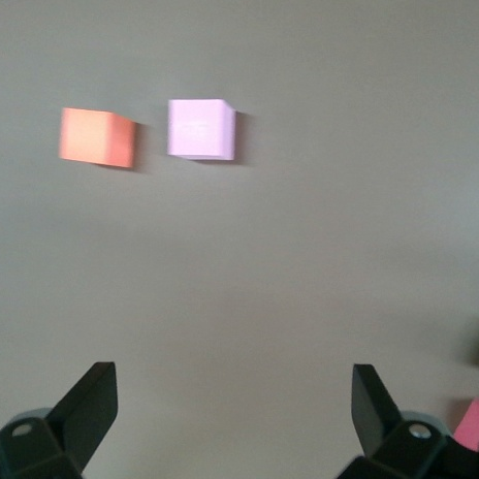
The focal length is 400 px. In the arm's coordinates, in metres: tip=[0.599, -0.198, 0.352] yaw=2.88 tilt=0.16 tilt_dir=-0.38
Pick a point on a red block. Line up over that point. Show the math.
Red block: pixel (98, 137)
Spot straight below the gripper: (296, 264)
Error right in the picture ≈ -0.230 m
Error up in the picture ≈ 0.160 m
Picture right, in the arm's axes = (cos(yaw), sin(yaw)) = (cos(2.88), sin(2.88)) = (-0.966, 0.259)
Picture up, in the arm's axes = (-sin(yaw), cos(yaw)) = (-0.259, -0.966)
Move = error right × picture right + error up × picture up = -0.230 × (-0.966, 0.259) + 0.160 × (-0.259, -0.966) = (0.181, -0.214) m
Goal = tip + move = (0.599, -0.198) + (0.181, -0.214) = (0.780, -0.412) m
Distance to move = √(0.181² + (-0.214)²) = 0.280 m
Already lined up (within 0.02 m)? 0.280 ≥ 0.02, so no
